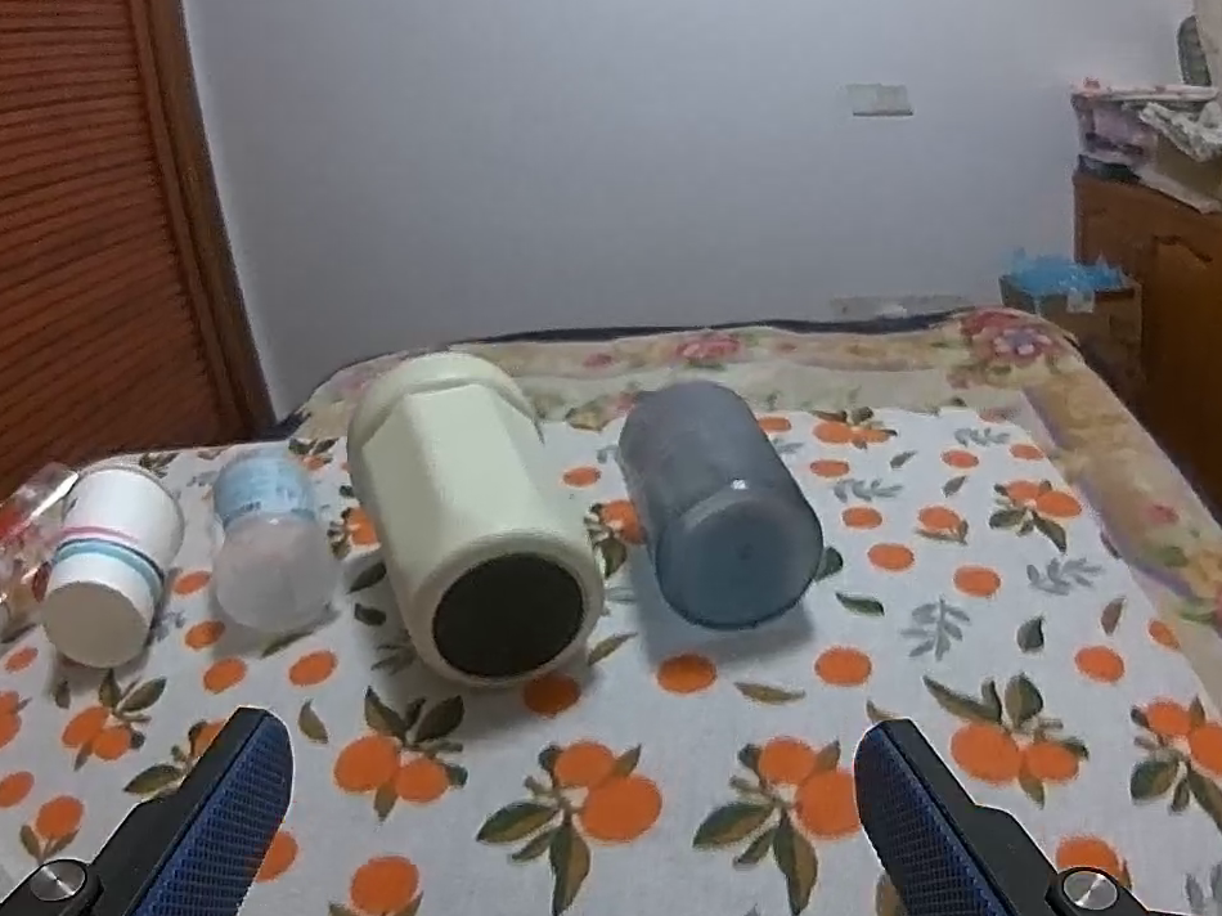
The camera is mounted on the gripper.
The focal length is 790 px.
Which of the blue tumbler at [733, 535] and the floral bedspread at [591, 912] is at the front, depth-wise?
The floral bedspread is closest.

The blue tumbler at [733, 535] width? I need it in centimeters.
The blue tumbler at [733, 535]: about 5.7 centimeters.

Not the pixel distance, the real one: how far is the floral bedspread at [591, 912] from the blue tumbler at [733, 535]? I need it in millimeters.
roughly 136 millimeters

